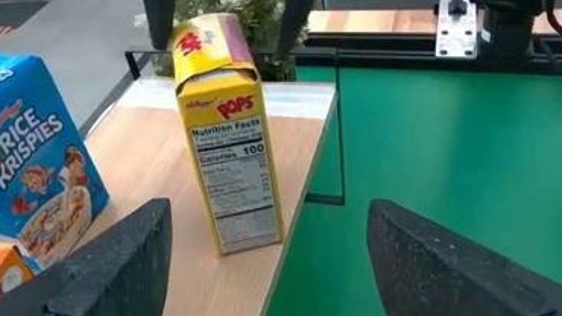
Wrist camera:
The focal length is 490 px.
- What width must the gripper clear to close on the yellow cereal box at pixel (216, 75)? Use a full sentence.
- The span of the yellow cereal box at pixel (216, 75) from edge to edge is 3.9 cm.
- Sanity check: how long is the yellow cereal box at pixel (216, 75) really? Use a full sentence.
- Taking its longest dimension, the yellow cereal box at pixel (216, 75) measures about 13.9 cm.
